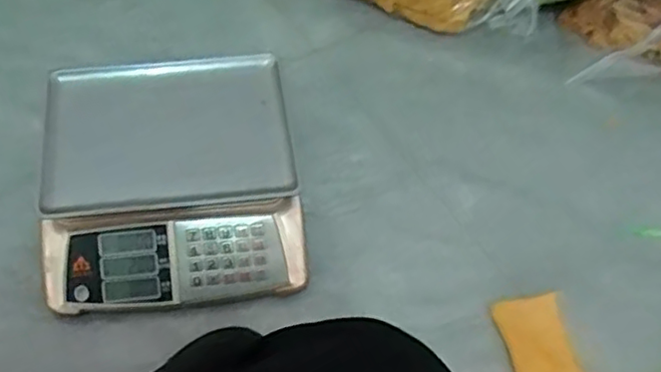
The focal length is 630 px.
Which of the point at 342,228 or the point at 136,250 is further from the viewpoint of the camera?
the point at 342,228

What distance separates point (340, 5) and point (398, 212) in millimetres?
443

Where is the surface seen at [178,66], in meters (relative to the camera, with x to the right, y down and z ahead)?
(-0.217, -0.171, 0.882)

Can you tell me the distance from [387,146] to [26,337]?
1.945 ft

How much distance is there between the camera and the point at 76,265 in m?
0.775

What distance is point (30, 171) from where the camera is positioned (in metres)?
0.887

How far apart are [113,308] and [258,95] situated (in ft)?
1.151

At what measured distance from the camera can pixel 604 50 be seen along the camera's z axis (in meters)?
1.135

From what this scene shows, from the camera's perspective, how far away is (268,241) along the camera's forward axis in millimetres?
819

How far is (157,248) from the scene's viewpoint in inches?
31.47

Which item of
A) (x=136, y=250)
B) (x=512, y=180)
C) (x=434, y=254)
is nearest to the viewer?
(x=136, y=250)

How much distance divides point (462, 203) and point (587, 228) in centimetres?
17.4

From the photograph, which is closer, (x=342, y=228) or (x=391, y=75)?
(x=342, y=228)

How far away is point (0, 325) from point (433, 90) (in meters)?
0.743

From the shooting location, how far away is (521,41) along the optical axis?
3.801 feet

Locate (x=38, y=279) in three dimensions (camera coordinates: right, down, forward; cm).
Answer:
(-39.7, 12.8, 81.3)

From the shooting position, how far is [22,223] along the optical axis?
2.785 feet

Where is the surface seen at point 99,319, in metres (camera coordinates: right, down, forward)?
(-0.310, 0.179, 0.811)

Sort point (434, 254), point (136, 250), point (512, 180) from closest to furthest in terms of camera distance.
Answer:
point (136, 250)
point (434, 254)
point (512, 180)

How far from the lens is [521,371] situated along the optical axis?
812mm

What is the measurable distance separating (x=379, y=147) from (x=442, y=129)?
105 mm

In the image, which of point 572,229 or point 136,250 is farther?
point 572,229

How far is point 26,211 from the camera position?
85.7 centimetres
